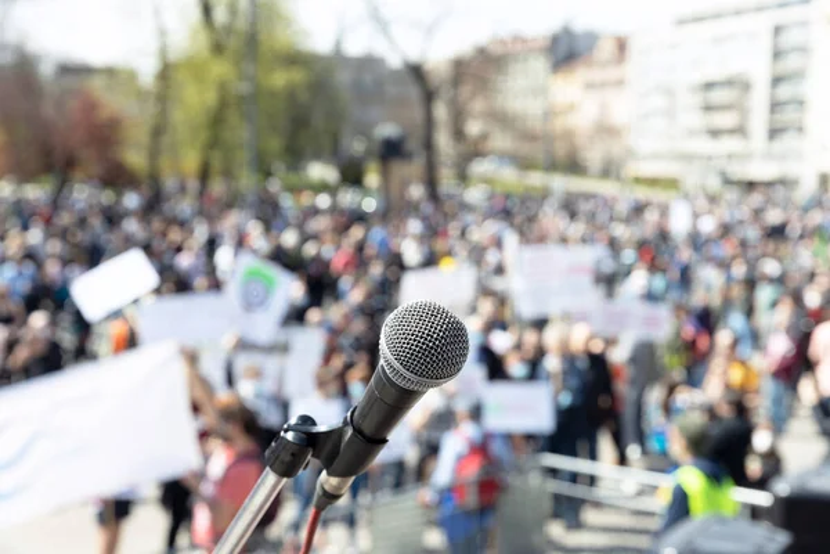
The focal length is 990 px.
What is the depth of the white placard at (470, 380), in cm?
782.0
